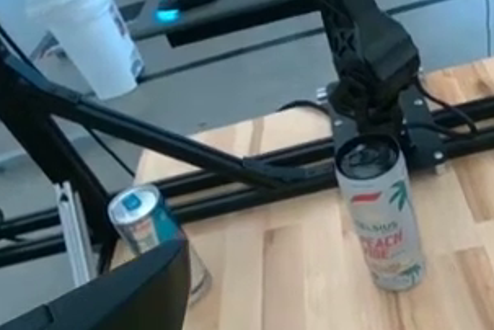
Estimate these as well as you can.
> Width of the canned beverage at column 370, row 160 please. (Unit: cm)
5.0cm
